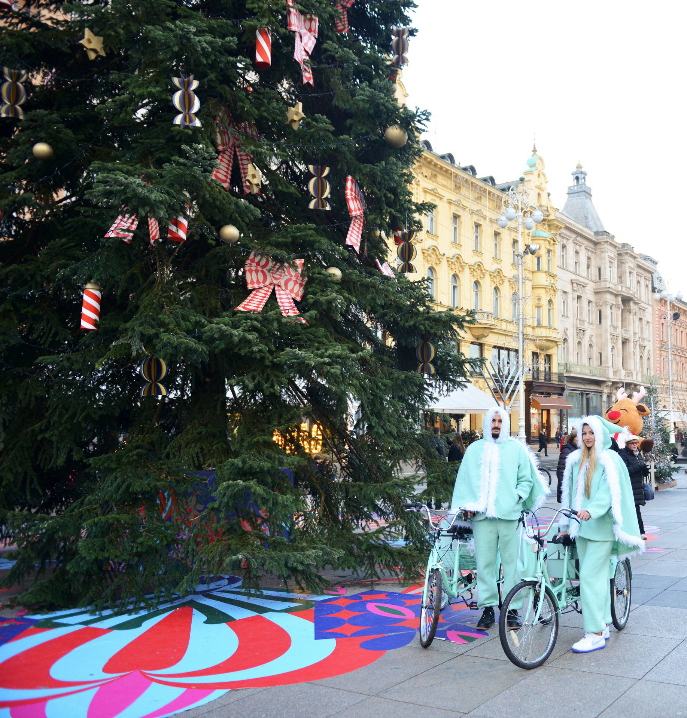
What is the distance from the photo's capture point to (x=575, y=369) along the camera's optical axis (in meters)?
55.1

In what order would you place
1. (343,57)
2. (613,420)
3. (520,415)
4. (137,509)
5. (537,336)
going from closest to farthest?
(137,509), (343,57), (613,420), (520,415), (537,336)

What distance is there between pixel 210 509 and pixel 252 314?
1.92m

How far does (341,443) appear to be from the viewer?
30.0 feet

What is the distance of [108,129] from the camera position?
8.66 m

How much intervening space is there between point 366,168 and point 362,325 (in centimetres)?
194

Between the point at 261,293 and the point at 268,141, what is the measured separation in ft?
6.20

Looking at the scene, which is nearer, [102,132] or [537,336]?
[102,132]

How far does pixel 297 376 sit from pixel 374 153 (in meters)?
3.25

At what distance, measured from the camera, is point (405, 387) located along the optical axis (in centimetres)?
925

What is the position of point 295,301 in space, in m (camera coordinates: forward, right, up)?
(8.91, -0.56, 0.66)

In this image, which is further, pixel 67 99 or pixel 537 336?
pixel 537 336

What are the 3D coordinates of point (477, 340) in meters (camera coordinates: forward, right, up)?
(42.94, 7.46, 1.01)

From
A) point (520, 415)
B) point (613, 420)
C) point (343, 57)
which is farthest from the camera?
point (520, 415)

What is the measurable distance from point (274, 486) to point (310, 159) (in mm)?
4113

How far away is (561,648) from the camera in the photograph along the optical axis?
231 inches

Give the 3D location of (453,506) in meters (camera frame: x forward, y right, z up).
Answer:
(6.45, 0.92, -1.24)

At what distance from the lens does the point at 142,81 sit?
7848mm

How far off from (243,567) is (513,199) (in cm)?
3381

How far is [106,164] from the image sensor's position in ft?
23.4

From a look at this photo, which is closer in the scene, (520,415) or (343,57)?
(343,57)

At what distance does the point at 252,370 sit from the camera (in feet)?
25.5

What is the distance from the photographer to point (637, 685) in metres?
4.94
